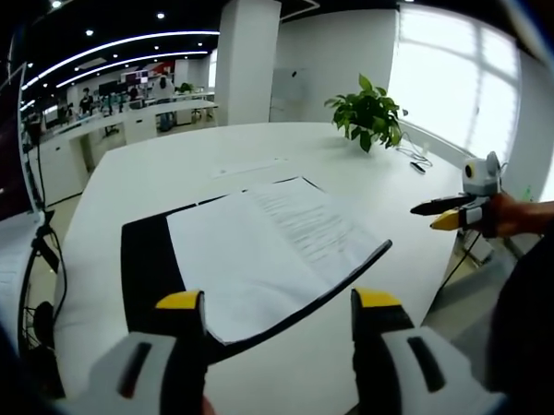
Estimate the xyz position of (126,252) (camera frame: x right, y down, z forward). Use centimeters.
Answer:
(-27.9, 8.5, 27.3)

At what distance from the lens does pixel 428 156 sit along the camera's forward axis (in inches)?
47.12

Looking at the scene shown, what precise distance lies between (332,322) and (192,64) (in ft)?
26.772

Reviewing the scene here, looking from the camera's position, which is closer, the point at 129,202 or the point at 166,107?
the point at 129,202

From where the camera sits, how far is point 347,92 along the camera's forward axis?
2292 mm

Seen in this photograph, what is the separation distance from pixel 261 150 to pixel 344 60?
256.7cm

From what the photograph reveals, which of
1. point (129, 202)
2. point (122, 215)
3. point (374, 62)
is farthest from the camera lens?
point (374, 62)

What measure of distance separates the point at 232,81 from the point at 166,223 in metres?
2.655

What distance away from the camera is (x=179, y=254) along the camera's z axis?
0.294 metres

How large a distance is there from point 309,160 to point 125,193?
0.618 metres

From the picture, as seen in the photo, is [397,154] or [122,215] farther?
[397,154]

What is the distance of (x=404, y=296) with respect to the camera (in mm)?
255

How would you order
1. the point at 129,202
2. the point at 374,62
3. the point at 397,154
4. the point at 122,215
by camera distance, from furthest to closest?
1. the point at 374,62
2. the point at 397,154
3. the point at 129,202
4. the point at 122,215

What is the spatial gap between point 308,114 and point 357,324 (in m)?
3.348

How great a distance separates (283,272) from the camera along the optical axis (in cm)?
28.4

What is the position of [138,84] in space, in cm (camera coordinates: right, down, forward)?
(-329.9, -288.6, 300.7)

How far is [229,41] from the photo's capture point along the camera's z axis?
1.955m

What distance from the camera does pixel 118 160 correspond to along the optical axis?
1.955ft

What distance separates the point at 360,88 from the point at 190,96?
3913 millimetres

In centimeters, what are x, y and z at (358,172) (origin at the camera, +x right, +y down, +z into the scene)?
(29.5, -12.4, 65.1)

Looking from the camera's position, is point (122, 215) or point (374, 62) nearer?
point (122, 215)

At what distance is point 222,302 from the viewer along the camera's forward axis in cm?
23.5

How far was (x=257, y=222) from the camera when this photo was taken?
1.224ft
